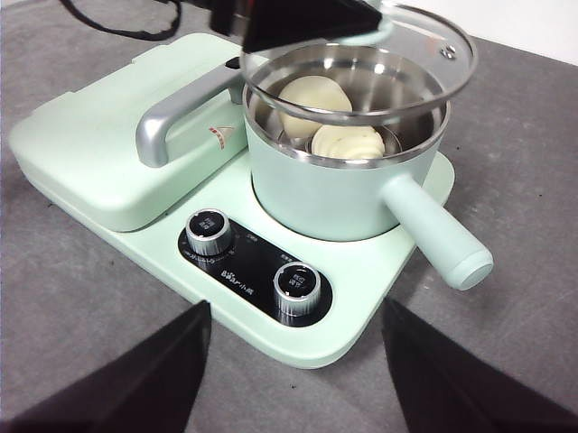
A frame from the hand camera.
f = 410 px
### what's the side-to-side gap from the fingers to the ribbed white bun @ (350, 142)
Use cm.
Approximately 4.0 cm to the right.

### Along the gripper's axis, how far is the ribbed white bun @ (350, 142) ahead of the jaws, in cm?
I'd say 20.0 cm.

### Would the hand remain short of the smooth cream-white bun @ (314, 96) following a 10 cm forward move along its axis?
yes

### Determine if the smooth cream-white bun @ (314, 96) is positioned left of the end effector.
no

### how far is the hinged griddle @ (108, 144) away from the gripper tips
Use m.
That's about 0.290 m.

